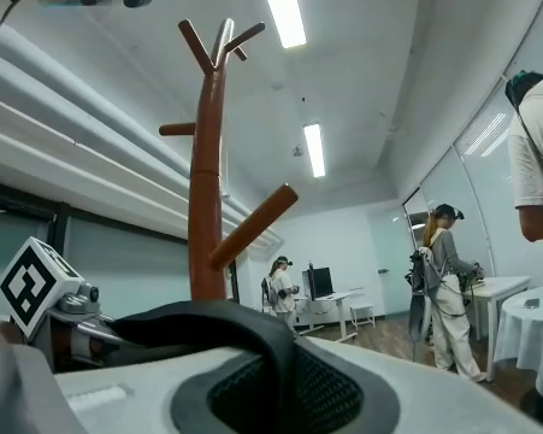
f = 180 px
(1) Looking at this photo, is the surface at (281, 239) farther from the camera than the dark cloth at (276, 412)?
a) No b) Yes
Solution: b) Yes
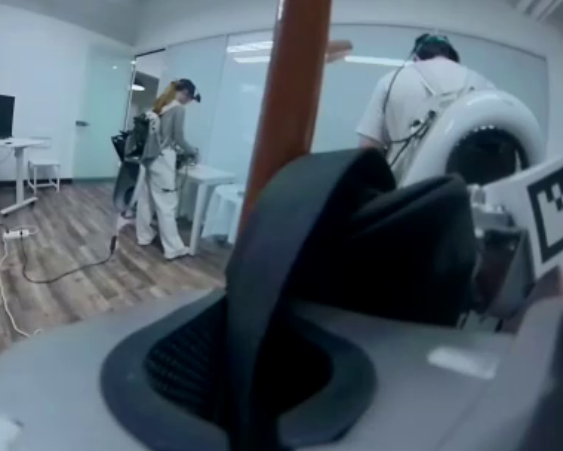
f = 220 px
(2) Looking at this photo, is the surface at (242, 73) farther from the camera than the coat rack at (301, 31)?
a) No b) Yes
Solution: b) Yes
